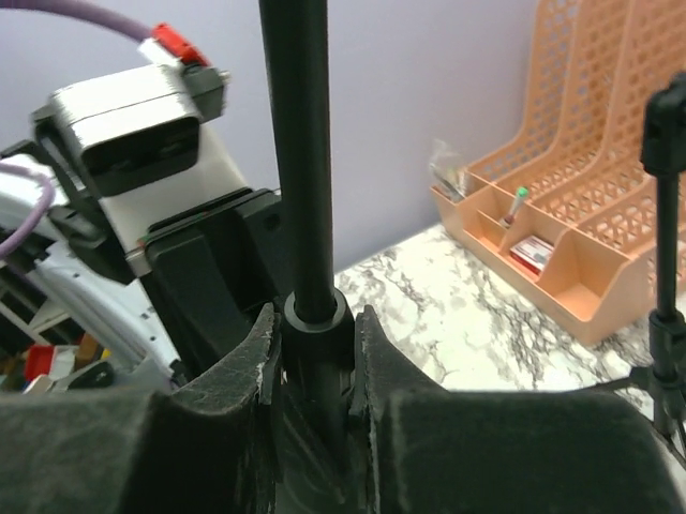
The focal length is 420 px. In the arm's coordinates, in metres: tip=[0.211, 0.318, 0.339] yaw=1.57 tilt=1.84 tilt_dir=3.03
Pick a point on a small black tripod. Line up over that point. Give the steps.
Small black tripod: pixel (662, 152)
Where the gripper would land: below the picture
Offset right in the picture: about 0.159 m
Offset up in the picture: about 0.083 m
Picture right, in the arm's axes = (cos(yaw), sin(yaw)) = (cos(1.57), sin(1.57)) = (0.001, 1.000)
Picture up, in the arm's axes = (-sin(yaw), cos(yaw)) = (-1.000, 0.001)
Move = offset right * picture right + offset up * picture up = 0.159 * (0.001, 1.000) + 0.083 * (-1.000, 0.001) = (-0.083, 0.159) m
New position = tip + move = (0.211, 0.318) + (-0.083, 0.159) = (0.128, 0.477) m
Length of the move = sqrt((-0.083)^2 + 0.159^2) = 0.179 m
Lined up to begin with (within 0.02 m)? 0.179 >= 0.02, so no
